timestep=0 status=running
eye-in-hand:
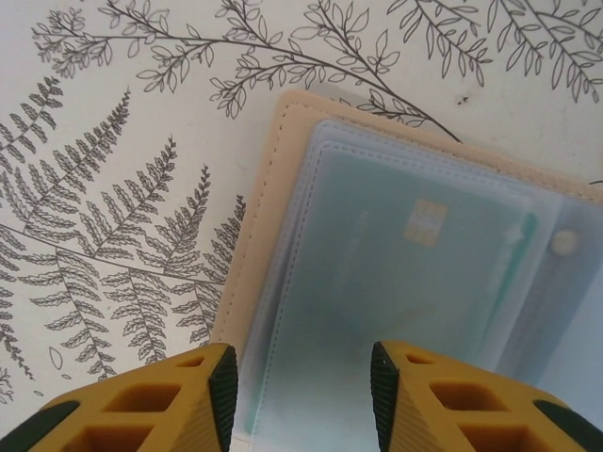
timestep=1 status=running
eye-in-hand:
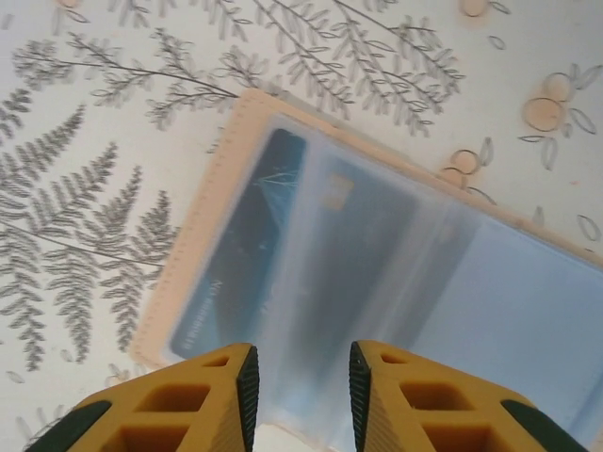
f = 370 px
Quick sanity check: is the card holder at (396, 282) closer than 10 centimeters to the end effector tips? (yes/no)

Yes.

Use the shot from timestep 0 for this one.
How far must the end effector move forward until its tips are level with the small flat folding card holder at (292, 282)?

Approx. 2.0 centimeters.

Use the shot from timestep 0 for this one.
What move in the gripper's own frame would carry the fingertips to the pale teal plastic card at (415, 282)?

3.1 centimeters to the right, then 1.2 centimeters up, then 1.7 centimeters forward.

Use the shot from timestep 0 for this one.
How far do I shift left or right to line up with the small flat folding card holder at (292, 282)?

0.3 centimeters to the left.

